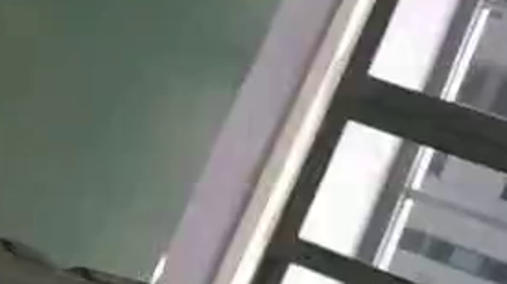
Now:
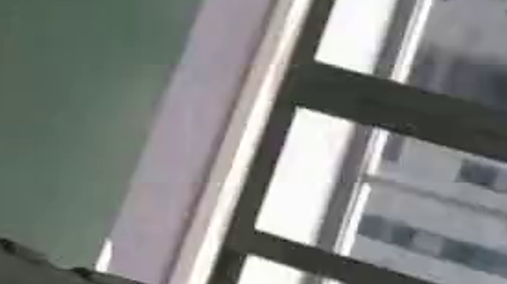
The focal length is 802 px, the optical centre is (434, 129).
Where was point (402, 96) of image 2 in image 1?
[450, 114]
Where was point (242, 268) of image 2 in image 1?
[283, 276]
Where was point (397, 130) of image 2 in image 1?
[443, 147]
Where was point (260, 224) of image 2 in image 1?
[303, 233]
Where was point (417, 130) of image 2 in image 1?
[462, 148]
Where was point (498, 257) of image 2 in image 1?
out of view
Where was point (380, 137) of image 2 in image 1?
[426, 153]
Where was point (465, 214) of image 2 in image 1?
[505, 234]
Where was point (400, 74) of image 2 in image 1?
[450, 93]
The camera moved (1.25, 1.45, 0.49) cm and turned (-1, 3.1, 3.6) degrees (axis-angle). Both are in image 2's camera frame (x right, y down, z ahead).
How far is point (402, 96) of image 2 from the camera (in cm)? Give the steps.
In image 1: (450, 114)
Lens distortion: small
With the camera's turn undone = (450, 114) rotated by (1, -3.1, -3.6) degrees = (405, 100)
Shift in y = 100 - 96 = 4 px, too small to triangulate
Depth ≈ 289.4 cm
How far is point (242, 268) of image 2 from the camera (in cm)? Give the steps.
In image 1: (283, 276)
Lens distortion: small
With the camera's turn undone = (283, 276) rotated by (1, -3.1, -3.6) degrees = (247, 274)
Shift in y = 274 - 268 = 6 px, too small to triangulate
Depth ≈ 274.3 cm
